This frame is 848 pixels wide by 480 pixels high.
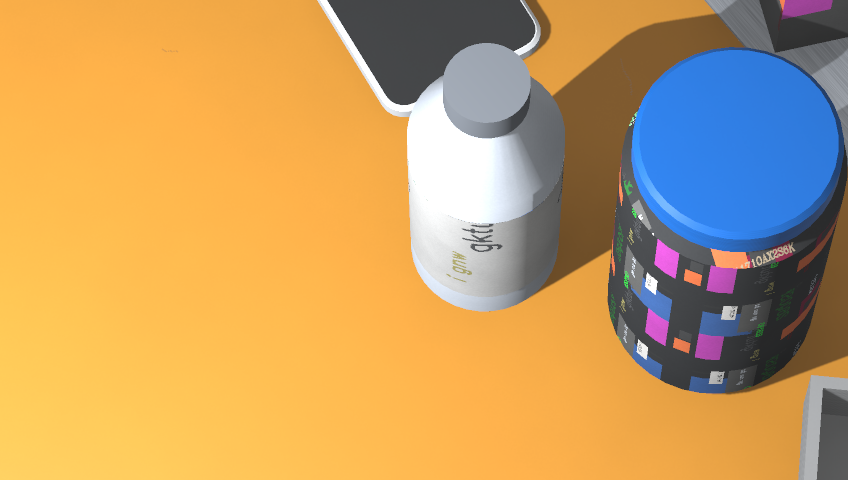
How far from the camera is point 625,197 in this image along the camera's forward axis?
1.171m

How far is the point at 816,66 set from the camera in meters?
1.325

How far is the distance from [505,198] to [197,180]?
163 millimetres

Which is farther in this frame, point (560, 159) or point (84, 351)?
point (84, 351)

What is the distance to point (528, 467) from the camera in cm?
126.6

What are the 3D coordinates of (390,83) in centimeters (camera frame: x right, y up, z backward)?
(-1.3, 6.0, -131.7)

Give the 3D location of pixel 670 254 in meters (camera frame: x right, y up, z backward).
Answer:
(0.084, -0.005, -1.163)

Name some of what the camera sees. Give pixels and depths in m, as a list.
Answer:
- jar (724, 219): 1.140 m

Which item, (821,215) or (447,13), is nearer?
(821,215)

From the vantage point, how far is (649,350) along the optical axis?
125.3 centimetres

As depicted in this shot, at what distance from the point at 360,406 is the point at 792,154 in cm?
21.4

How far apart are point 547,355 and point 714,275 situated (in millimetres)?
134

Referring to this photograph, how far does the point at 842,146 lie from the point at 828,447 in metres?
0.155

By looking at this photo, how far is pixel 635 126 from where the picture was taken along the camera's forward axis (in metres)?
1.155

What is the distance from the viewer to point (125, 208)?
1307 millimetres

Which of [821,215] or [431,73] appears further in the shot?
[431,73]

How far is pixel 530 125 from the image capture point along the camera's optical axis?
1185 mm

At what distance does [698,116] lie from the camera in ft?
3.789
